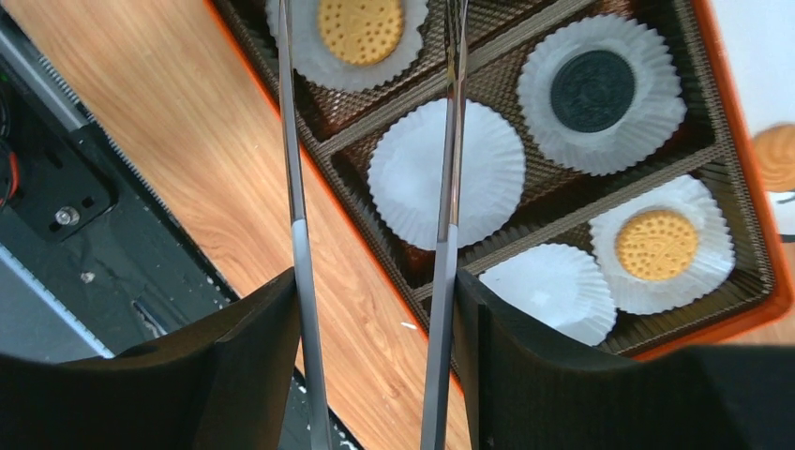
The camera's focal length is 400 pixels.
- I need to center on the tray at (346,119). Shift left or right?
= left
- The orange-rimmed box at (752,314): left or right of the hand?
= right
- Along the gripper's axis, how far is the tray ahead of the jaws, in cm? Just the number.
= 12.1
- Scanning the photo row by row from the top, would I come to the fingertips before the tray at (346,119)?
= no
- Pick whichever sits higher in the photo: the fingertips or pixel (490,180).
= pixel (490,180)
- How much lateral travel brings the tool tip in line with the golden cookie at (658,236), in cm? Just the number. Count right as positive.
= 17.8
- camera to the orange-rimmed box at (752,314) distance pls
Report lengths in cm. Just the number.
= 23.8
